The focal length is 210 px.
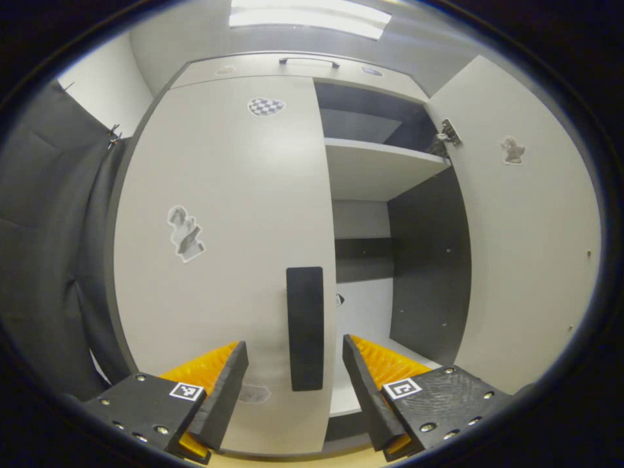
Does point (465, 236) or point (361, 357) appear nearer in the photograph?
point (361, 357)

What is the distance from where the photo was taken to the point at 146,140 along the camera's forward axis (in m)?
0.188

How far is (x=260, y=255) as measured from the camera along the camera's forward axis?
19.0 centimetres

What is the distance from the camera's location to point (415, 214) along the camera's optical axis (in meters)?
0.444

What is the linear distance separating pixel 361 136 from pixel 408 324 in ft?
1.840

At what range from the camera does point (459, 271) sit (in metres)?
0.307

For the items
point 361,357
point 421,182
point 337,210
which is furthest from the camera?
point 337,210

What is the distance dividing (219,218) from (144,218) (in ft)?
0.306

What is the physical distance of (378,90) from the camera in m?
0.290

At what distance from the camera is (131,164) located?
0.586 feet

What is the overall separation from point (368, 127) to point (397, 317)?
0.566 meters

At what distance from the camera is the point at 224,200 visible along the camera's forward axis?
19.3cm

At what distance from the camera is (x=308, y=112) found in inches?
9.17

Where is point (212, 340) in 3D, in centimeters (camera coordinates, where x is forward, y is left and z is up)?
(16.6, 9.8, -12.3)

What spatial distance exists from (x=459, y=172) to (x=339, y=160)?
0.220 metres

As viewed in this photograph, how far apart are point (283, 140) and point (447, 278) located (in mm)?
389

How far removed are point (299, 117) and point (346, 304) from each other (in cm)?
46.5

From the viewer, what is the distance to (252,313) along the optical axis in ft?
0.586

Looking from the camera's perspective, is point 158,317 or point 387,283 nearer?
point 158,317

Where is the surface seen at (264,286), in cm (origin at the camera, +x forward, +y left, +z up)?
(18.5, 4.4, -5.7)

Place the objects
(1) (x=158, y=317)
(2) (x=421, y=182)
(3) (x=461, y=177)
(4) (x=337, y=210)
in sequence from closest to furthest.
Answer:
(1) (x=158, y=317), (3) (x=461, y=177), (2) (x=421, y=182), (4) (x=337, y=210)

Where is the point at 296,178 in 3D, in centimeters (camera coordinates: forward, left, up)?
(21.0, 1.5, 6.6)

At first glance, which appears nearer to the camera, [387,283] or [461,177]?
[461,177]
